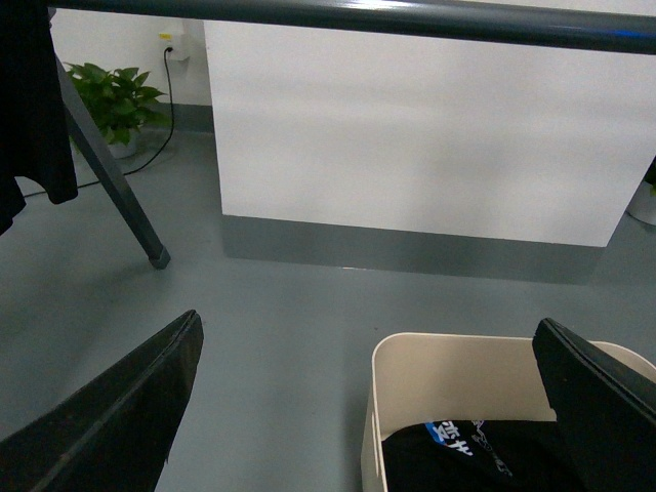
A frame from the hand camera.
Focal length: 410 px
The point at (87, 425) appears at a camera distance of 0.063 meters.
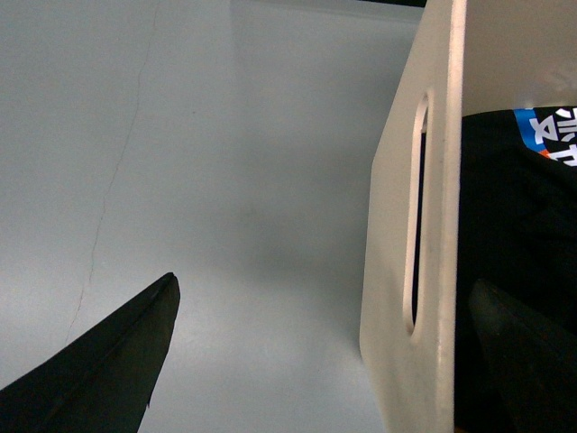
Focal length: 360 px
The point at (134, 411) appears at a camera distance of 0.081 meters.
